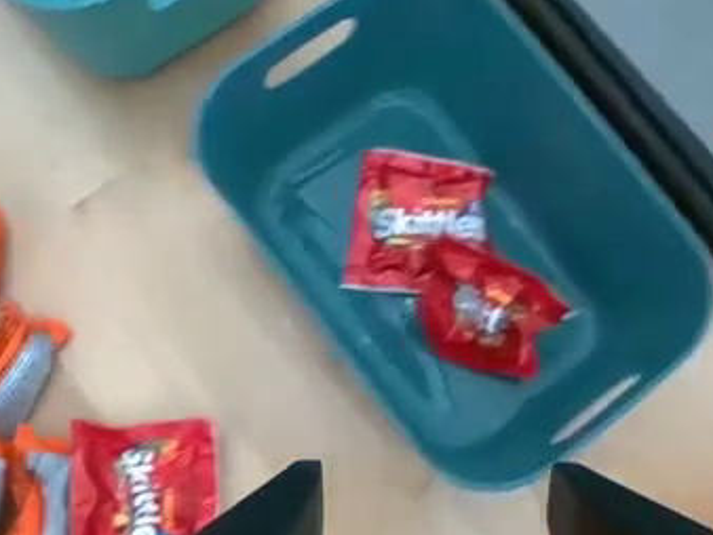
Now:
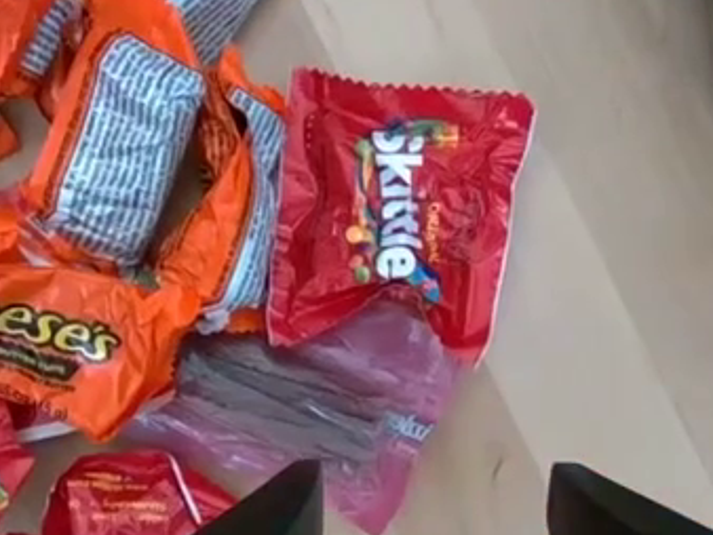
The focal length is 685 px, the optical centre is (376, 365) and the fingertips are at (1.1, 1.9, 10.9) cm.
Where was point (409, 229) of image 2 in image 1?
[151, 511]
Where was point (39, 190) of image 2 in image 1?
out of view
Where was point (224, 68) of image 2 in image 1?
[20, 441]
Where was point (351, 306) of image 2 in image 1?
out of view
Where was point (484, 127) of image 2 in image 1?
[187, 440]
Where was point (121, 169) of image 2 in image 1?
out of view
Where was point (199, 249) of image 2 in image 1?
out of view
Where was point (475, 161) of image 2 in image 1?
[187, 460]
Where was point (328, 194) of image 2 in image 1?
[101, 495]
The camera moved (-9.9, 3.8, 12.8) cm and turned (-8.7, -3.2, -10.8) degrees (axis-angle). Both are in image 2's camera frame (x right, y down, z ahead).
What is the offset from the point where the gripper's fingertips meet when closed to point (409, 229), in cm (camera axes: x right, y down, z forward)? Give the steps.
Same point in image 1: (151, 511)
Lens distortion: small
With the camera's turn undone = (151, 511) rotated by (8.7, 3.2, 10.8) degrees = (183, 364)
Parallax in x = 183 - 409 = -226 px
Pixels from centre = 183 - 376 = -193 px
Depth = (focal length × move right - pixels from centre × move ahead) / parallax = (685 × (-9.9) - (-193) × 12.8) / (-226) = (-6781.5 - (-2470.4)) / (-226) = -4311.1 / (-226) = 19.1 cm
Right of the camera = (x - centre x) × depth / focal length = (409 - 376) × 19.1 / 685 = 0.9 cm
Down from the camera = (y - centre y) × depth / focal length = (229 - 365) × 19.1 / 685 = -3.8 cm
From the fingertips = (right, down, depth) - fingertips = (0.9, -3.8, 19.1) - (1.1, 1.9, 10.9) = (-0.2, -5.7, 8.2) cm
Between the fingers? no
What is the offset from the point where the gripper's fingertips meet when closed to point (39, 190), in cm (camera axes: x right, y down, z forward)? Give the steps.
Same point in image 1: out of view, so can't triangulate
Depth ≈ 17.3 cm
Right of the camera = (x - centre x) × depth / focal length = (39 - 376) × 17.3 / 685 = -8.5 cm
Down from the camera = (y - centre y) × depth / focal length = (190 - 365) × 17.3 / 685 = -4.4 cm
From the fingertips = (right, down, depth) - fingertips = (-8.5, -4.4, 17.3) - (1.1, 1.9, 10.9) = (-9.6, -6.3, 6.4) cm
Between the fingers? no
